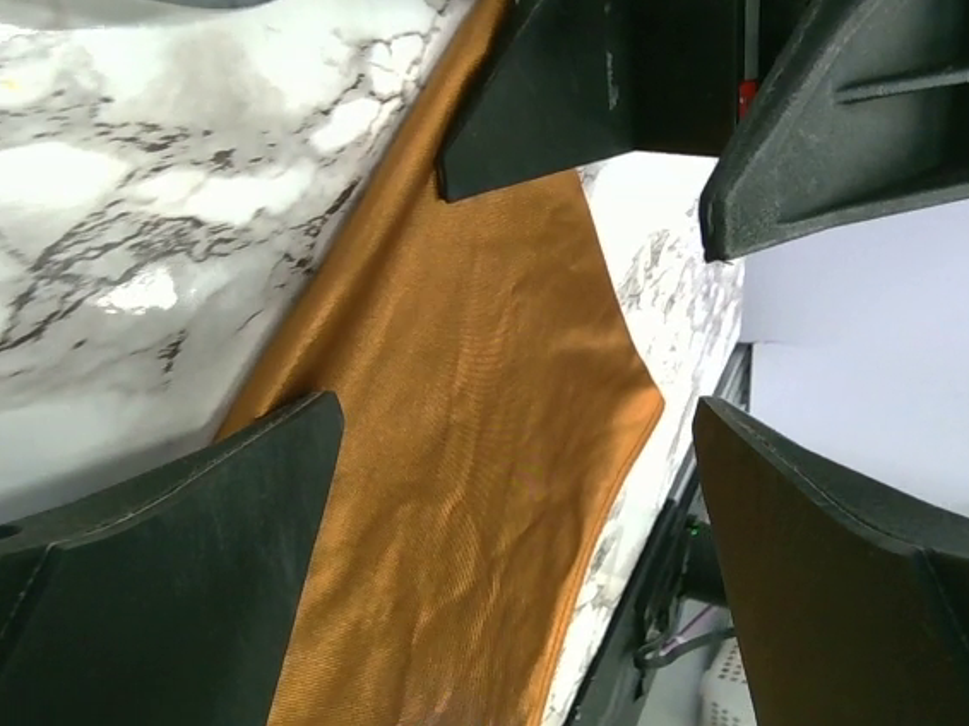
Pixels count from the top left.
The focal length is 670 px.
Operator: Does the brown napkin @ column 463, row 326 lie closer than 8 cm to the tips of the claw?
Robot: Yep.
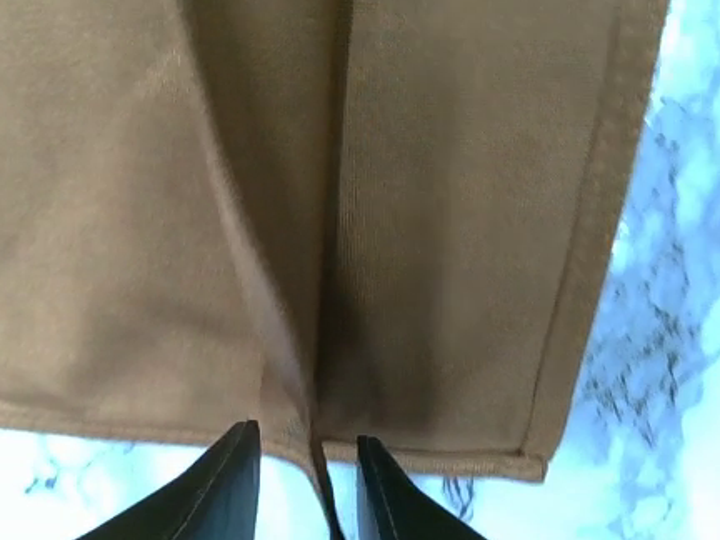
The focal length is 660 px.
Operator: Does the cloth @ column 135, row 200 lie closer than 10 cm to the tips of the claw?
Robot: Yep.
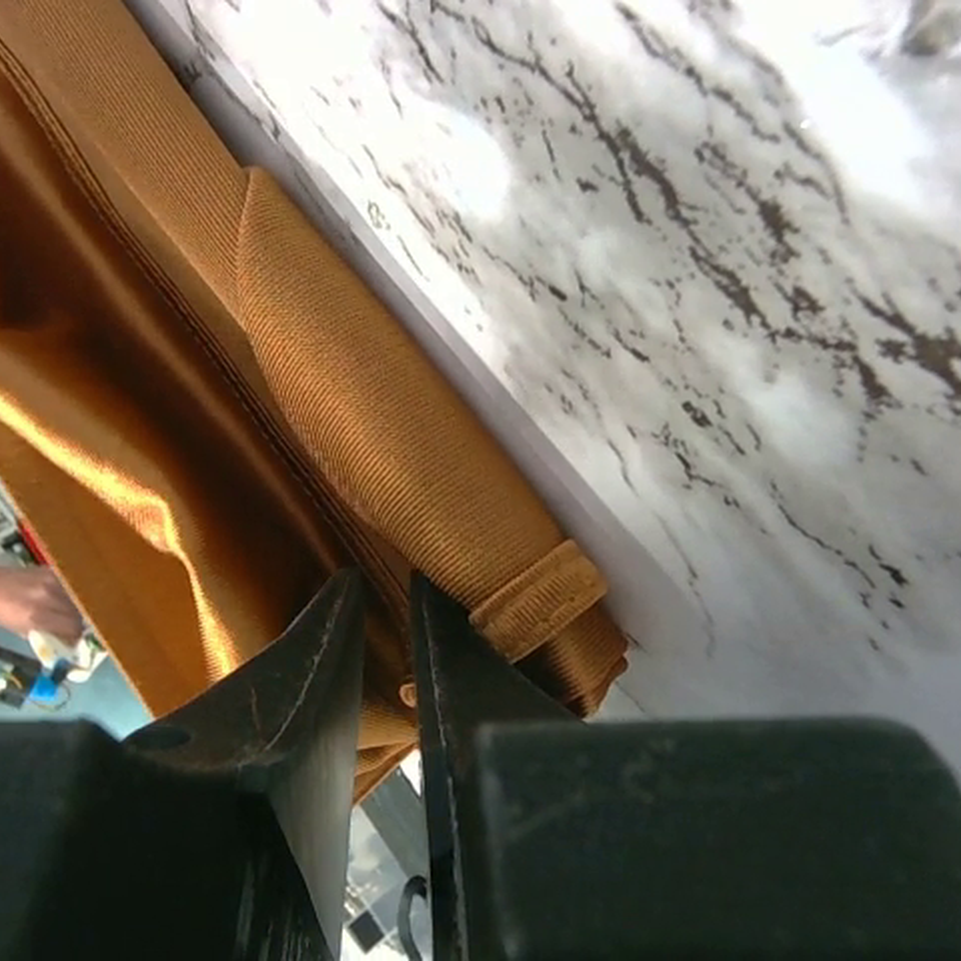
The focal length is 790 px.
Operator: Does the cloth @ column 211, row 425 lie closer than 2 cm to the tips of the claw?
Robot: Nope.
